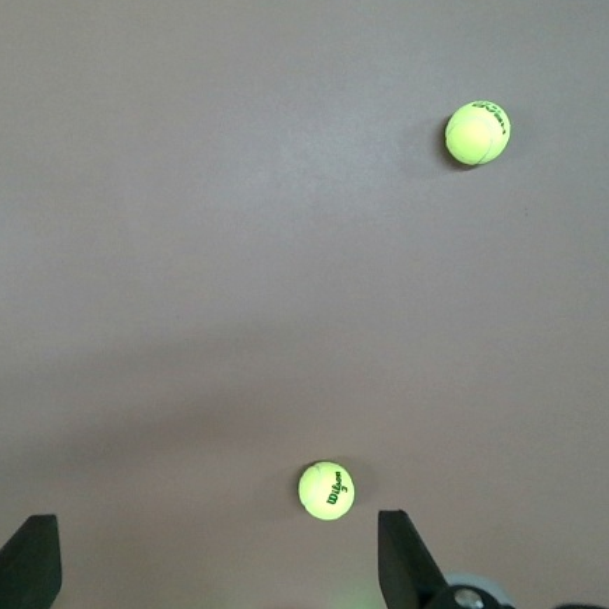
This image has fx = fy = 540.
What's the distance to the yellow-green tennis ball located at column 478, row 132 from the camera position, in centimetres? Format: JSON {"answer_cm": 57.3}
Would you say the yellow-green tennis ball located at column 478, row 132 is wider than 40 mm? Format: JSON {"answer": true}
